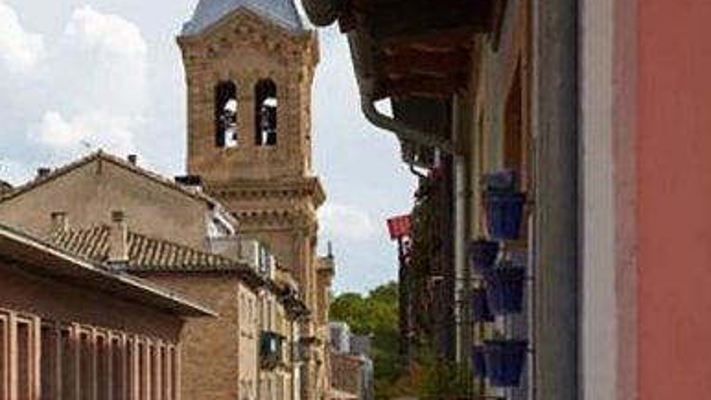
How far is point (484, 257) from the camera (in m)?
6.10
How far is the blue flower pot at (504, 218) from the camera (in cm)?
539.1
